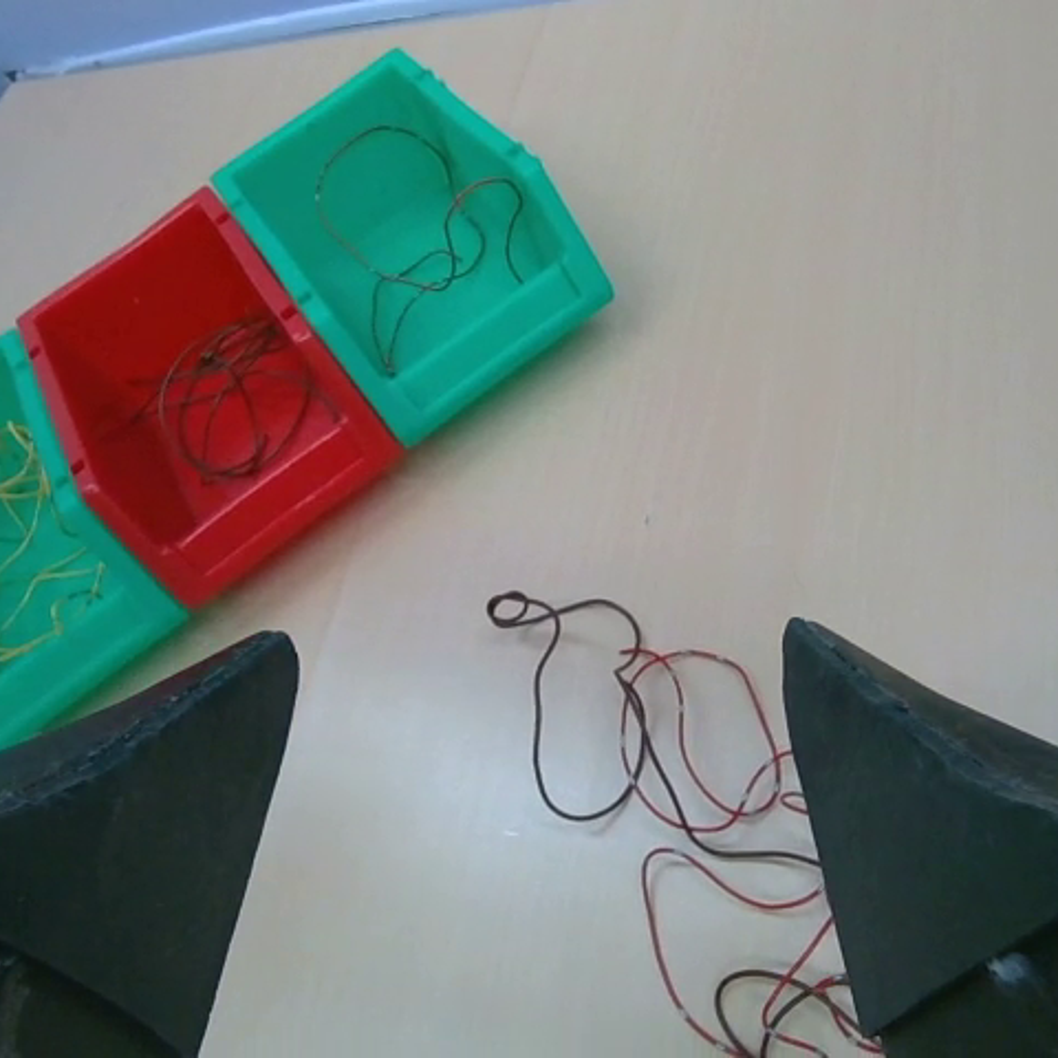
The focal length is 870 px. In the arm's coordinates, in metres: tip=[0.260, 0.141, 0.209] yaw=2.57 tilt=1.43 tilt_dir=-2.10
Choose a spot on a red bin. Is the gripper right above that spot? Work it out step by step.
Red bin: pixel (217, 430)
Spot straight below the gripper: (716, 858)
Gap right in the picture ≈ -0.242 m
Gap up in the picture ≈ 0.228 m
Picture right, in the arm's axes = (cos(yaw), sin(yaw)) = (cos(2.57), sin(2.57)) = (-0.841, 0.541)
Picture up, in the arm's axes = (-sin(yaw), cos(yaw)) = (-0.541, -0.841)
Move = gap right * picture right + gap up * picture up = -0.242 * (-0.841, 0.541) + 0.228 * (-0.541, -0.841) = (0.080, -0.323) m
Target = tip + move = (0.260, 0.141) + (0.080, -0.323) = (0.340, -0.182) m
Length of the move = sqrt(0.080^2 + (-0.323)^2) = 0.333 m
Lined up (within 0.02 m)? 0.333 >= 0.02, so no
